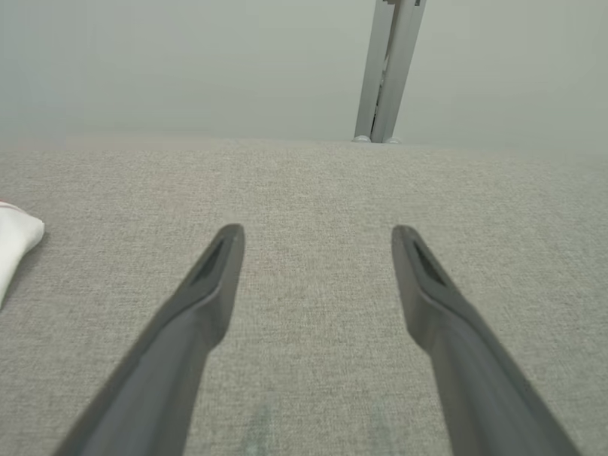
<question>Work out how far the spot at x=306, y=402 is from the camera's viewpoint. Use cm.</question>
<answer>16.0</answer>
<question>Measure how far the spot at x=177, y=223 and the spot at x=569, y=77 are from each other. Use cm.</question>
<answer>74.6</answer>
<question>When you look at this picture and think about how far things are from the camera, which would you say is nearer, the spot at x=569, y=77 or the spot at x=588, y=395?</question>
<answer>spot at x=588, y=395</answer>
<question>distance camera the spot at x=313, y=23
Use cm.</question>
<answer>54.5</answer>
